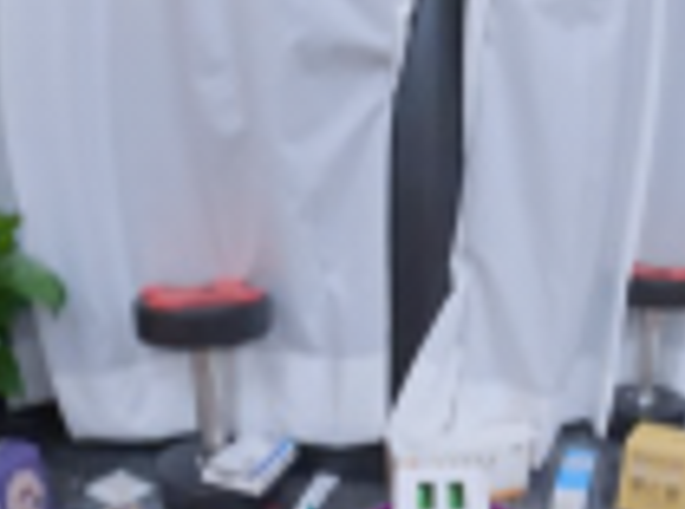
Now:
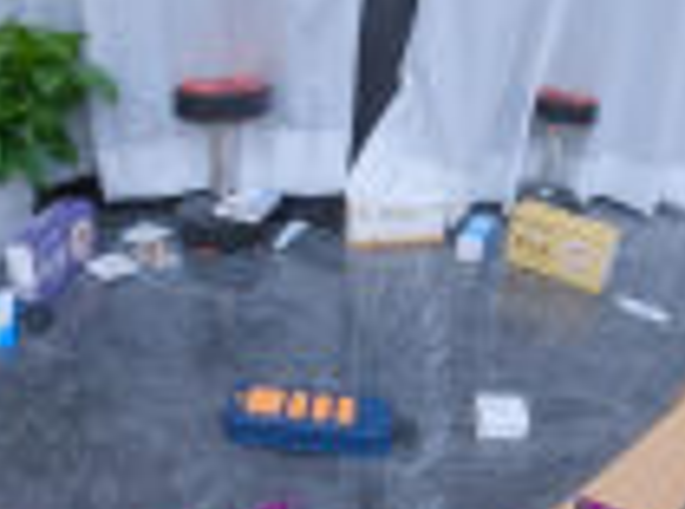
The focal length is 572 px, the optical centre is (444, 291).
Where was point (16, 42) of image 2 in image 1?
out of view
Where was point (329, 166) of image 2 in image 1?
[361, 405]
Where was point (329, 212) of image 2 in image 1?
[366, 465]
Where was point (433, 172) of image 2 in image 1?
[507, 401]
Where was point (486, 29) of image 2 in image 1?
[562, 191]
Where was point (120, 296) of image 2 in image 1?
out of view
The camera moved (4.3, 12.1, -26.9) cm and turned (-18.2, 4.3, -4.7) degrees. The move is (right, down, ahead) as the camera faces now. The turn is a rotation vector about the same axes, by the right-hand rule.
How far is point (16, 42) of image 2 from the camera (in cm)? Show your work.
In image 1: out of view, so can't triangulate
Depth by eye ≈ 57.6 cm
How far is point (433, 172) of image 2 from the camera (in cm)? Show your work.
In image 1: (507, 401)
Lens distortion: small
With the camera's turn undone = (507, 401) rotated by (18.2, -4.3, 4.7) degrees = (461, 221)
Parallax in y = 221 − 172 = 49 px
Pixels from centre = 221 − 291 = -70 px
Depth = (focal length × move down − pixels from centre × move ahead) / parallax = (572 × 12.1 − (-70) × (-26.9)) / 49 = (6921.2 − 1883) / 49 = 5038.2 / 49 = 102.8 cm
